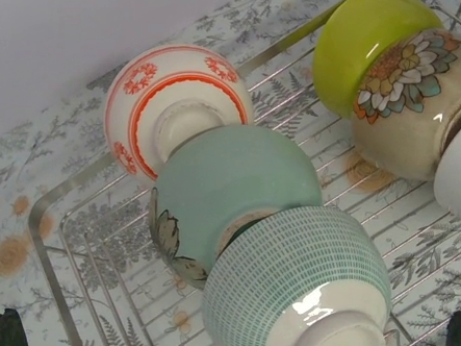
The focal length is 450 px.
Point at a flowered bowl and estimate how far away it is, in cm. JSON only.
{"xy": [432, 79], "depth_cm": 29.3}
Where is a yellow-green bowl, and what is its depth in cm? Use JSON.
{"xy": [380, 15], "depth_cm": 32.9}
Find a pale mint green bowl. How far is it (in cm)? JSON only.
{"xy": [306, 247], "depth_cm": 22.6}
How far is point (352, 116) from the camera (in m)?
0.340
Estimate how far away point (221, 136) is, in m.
0.280
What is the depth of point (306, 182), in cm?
27.3
